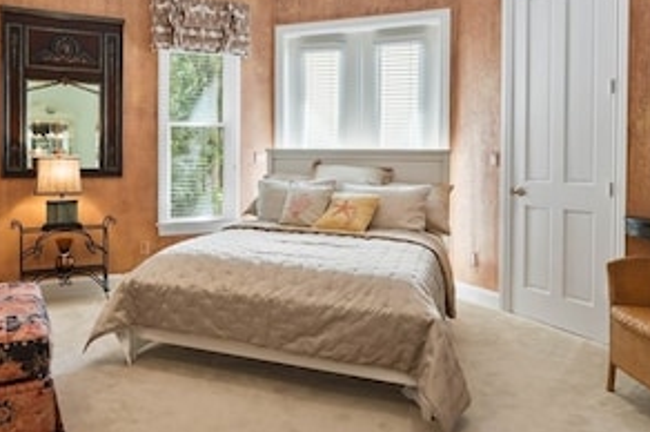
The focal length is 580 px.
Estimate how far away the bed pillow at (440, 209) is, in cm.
443.4
